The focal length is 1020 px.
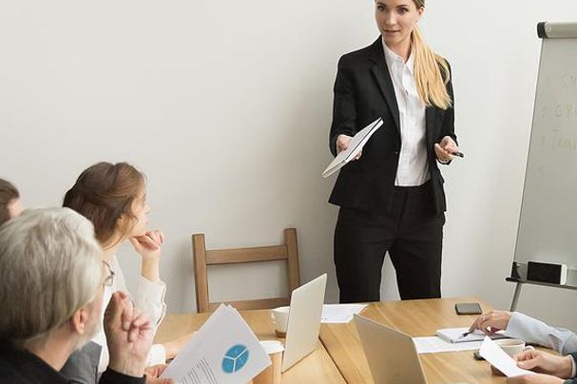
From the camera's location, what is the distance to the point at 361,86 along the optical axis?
430cm

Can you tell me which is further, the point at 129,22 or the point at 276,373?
the point at 129,22

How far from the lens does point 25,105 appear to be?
14.7ft

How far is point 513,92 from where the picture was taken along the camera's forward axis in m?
4.76

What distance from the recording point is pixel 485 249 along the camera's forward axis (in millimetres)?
4842

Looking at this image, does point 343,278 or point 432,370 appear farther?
point 343,278

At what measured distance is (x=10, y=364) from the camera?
1563 mm

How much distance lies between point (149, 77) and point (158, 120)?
7.5 inches

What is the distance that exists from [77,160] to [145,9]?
72 cm

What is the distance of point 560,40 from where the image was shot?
443cm

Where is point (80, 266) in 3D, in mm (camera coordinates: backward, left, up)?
(-1599, 323, -116)

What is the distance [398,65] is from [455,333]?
165cm

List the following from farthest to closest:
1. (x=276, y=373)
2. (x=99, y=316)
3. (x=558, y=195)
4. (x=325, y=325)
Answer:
1. (x=558, y=195)
2. (x=325, y=325)
3. (x=276, y=373)
4. (x=99, y=316)

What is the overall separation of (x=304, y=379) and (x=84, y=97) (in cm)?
231

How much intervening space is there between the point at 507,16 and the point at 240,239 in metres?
1.60

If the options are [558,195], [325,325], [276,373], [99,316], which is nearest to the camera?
[99,316]

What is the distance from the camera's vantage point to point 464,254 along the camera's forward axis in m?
4.83

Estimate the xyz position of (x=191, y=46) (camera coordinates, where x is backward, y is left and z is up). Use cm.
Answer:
(-456, 43, 64)

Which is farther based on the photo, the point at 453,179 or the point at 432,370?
the point at 453,179

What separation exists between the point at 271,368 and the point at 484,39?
2.69 m

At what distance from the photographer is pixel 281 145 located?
4653 mm

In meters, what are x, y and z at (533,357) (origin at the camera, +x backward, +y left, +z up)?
(-2.53, -0.62, -0.42)

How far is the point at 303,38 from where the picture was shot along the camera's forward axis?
4.60m
